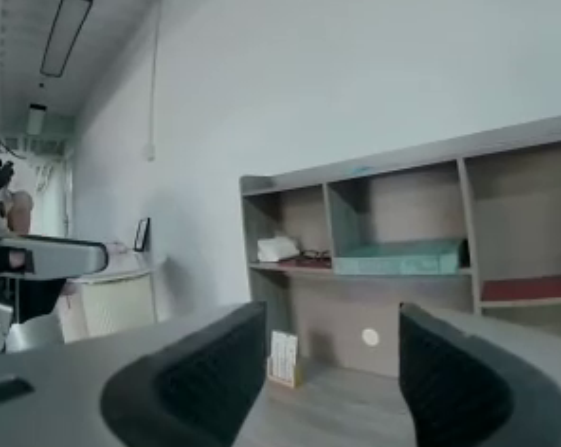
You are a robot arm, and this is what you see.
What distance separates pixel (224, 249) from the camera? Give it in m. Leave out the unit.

1.170

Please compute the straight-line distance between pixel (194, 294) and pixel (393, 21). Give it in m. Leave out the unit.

1.358

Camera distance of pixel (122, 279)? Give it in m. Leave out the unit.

1.051

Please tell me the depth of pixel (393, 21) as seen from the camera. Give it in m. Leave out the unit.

0.595

